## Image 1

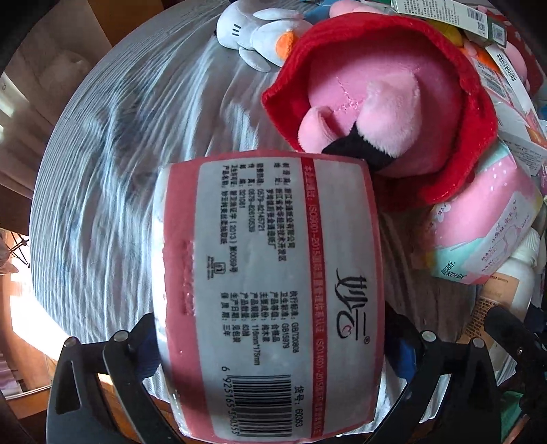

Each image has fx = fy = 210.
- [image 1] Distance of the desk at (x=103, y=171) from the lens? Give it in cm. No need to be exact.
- About 11cm.
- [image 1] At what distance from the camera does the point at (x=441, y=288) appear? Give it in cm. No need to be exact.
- Looks like 9cm.
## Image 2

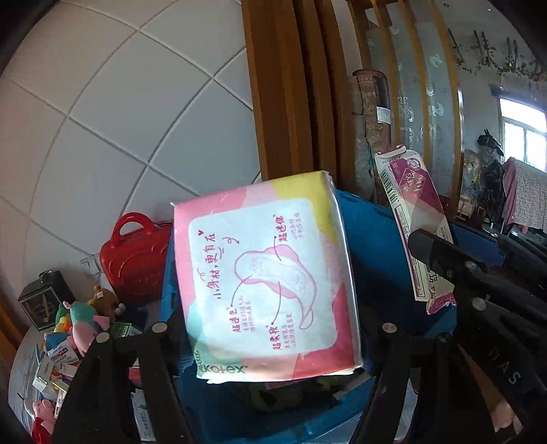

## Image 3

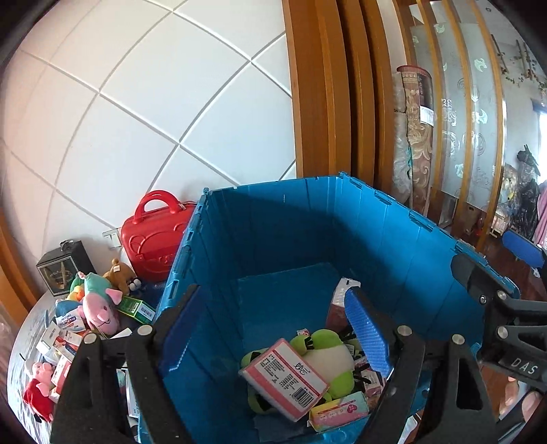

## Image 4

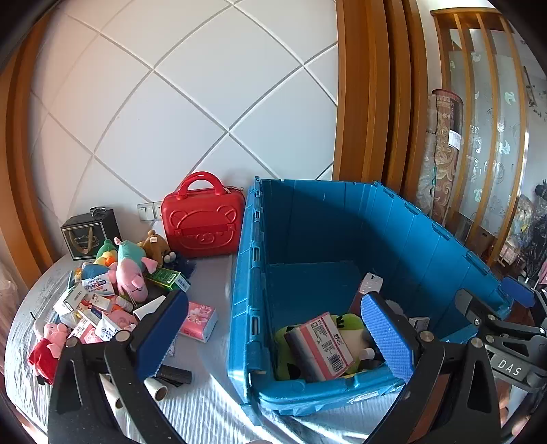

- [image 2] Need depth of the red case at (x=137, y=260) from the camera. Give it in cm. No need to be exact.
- 55cm.
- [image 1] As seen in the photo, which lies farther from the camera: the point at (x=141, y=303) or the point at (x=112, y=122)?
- The point at (x=112, y=122) lies farther out.
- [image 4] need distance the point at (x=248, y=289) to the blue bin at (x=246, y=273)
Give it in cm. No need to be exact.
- Best guess: 3cm.
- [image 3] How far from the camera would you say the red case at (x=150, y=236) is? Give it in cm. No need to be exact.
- Estimated at 57cm.
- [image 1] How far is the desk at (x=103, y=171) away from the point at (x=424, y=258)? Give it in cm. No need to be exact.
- They're about 22cm apart.
